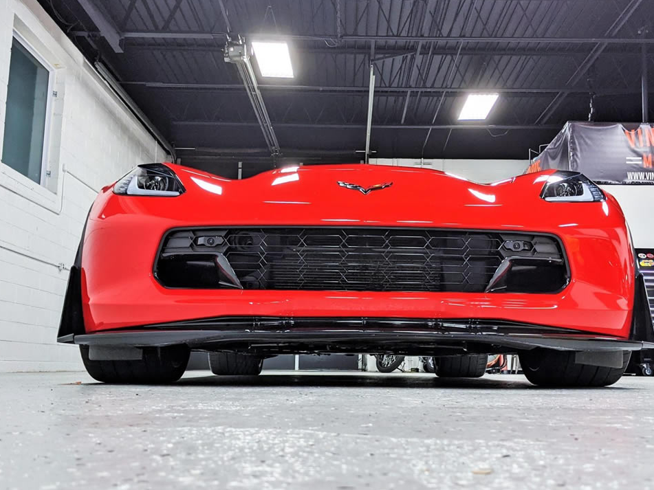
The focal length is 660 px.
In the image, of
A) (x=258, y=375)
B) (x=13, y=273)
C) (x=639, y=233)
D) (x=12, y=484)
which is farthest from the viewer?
(x=639, y=233)

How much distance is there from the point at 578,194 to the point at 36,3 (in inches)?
276

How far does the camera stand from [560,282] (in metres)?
2.14

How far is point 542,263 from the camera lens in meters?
2.13

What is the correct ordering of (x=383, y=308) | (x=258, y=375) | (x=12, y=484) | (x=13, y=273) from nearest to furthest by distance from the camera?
(x=12, y=484)
(x=383, y=308)
(x=258, y=375)
(x=13, y=273)

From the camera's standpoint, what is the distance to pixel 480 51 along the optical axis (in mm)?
9724

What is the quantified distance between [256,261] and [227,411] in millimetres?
980

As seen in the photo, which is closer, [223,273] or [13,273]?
[223,273]

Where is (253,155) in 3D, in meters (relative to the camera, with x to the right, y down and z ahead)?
(-1.55, -1.89, 14.11)

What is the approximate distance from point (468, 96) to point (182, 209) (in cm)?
970

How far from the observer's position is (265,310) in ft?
6.58

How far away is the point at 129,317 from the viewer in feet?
6.81

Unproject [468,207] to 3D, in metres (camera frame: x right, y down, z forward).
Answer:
(0.46, -0.12, 2.14)

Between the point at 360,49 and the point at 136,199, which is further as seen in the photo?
the point at 360,49

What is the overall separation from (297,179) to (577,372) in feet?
4.05

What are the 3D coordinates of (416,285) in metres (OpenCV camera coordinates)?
(0.30, 0.13, 2.17)

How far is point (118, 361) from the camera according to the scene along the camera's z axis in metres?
2.34

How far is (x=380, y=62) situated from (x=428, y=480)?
10.2 metres

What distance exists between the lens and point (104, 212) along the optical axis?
2.22 meters

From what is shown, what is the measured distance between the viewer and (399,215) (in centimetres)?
210

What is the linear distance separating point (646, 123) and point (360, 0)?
4199 millimetres

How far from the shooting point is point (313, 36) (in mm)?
8707

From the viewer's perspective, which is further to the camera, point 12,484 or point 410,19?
point 410,19
